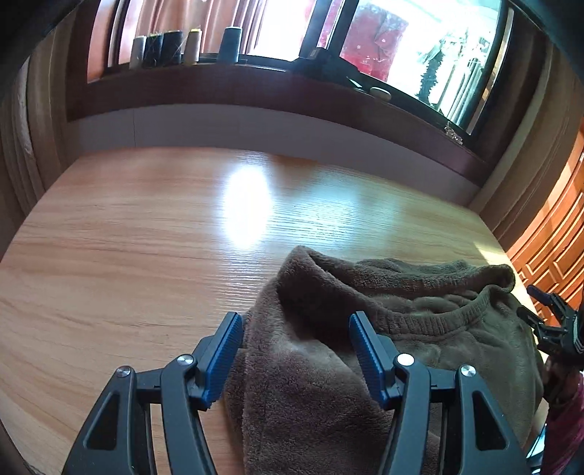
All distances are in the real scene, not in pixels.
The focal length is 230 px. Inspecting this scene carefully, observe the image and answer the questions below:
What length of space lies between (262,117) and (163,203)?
0.410m

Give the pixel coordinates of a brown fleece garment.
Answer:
[383,329]

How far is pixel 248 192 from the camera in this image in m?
0.312

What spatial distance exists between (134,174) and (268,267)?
27.7 centimetres

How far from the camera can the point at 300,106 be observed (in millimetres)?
510

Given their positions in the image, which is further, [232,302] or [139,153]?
[139,153]

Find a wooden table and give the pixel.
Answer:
[146,237]

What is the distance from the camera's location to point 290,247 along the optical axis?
0.259m

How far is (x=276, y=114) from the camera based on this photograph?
52.0 cm

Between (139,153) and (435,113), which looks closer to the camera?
(139,153)

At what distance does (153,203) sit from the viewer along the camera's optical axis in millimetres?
254

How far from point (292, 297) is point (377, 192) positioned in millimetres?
346

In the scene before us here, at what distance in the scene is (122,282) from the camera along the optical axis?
17.5 cm

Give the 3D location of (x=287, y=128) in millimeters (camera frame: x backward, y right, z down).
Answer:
(-551, -11, -343)

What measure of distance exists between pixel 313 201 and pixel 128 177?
0.305 m

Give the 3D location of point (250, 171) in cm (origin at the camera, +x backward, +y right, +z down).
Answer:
(-35.2, -6.7, -13.6)

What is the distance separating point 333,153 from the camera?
2.007ft

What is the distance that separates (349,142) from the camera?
23.18 inches

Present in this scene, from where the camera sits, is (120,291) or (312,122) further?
(312,122)
